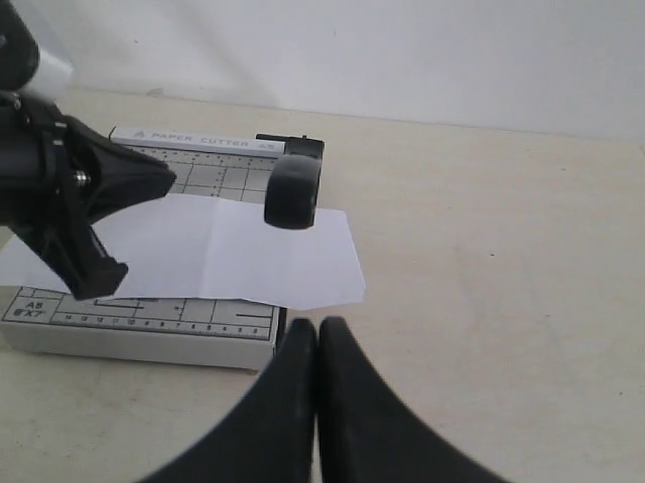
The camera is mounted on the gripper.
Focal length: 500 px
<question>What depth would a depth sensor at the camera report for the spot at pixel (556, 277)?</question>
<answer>~0.434 m.</answer>
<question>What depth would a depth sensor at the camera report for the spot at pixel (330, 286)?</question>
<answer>~0.358 m.</answer>
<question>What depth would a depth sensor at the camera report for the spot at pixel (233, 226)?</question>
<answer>~0.397 m.</answer>
